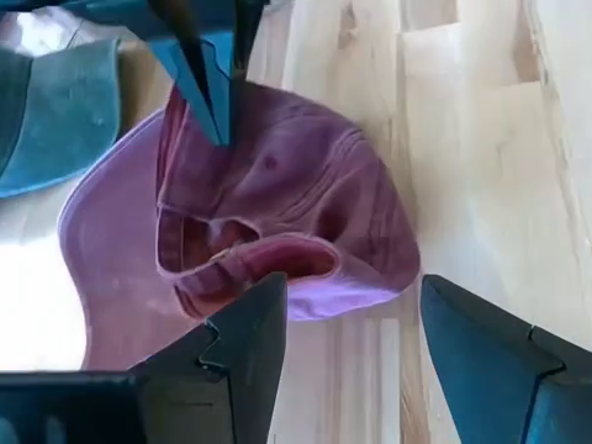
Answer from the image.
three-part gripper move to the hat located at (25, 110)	Left by 10.2 inches, up by 1.3 inches, forward by 9.4 inches.
